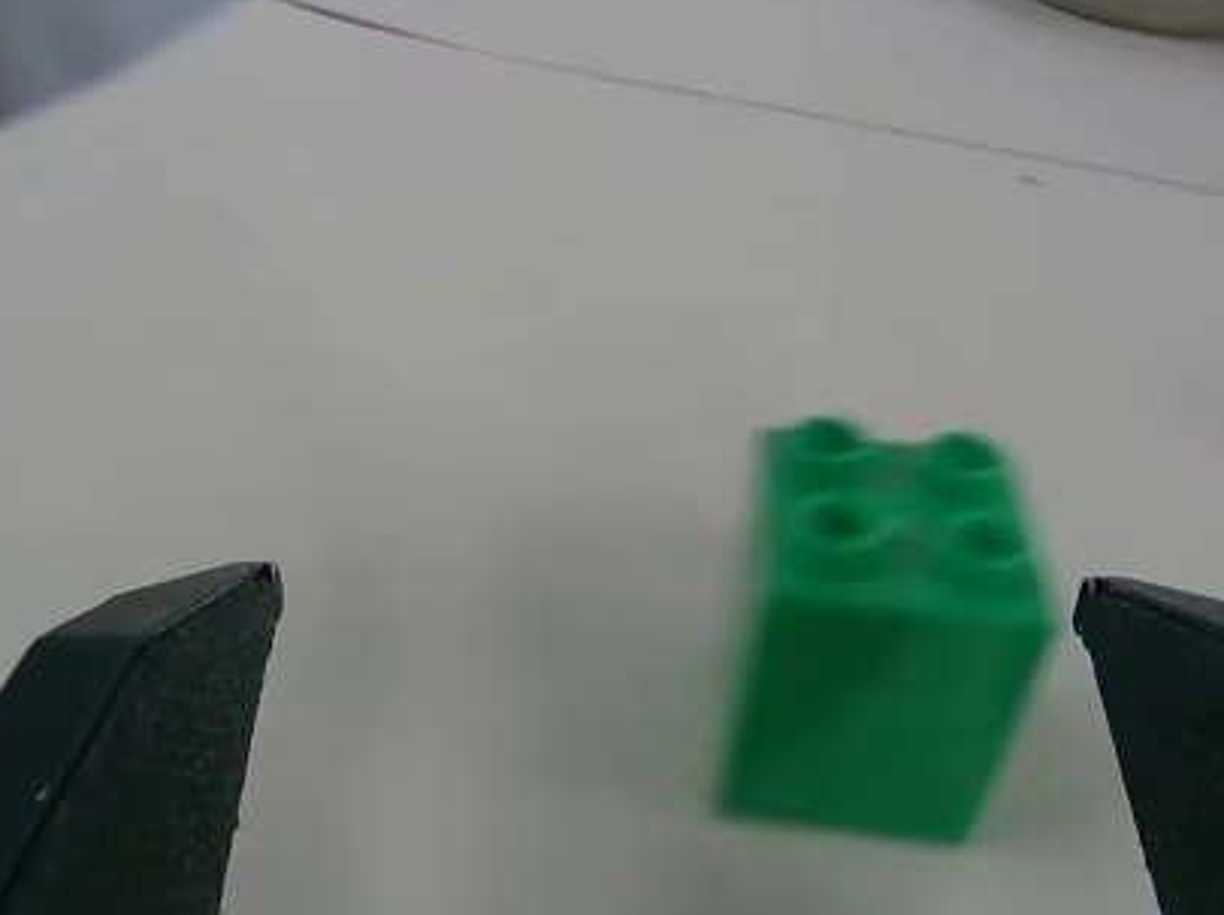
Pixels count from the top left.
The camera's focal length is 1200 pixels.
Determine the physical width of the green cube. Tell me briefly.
A gripper closing on the green cube needs an opening of about 3.0 centimetres.

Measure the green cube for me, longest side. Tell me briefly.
The length of the green cube is about 4.8 centimetres.

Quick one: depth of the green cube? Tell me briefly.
The camera sees the green cube at a depth of 12.7 centimetres.

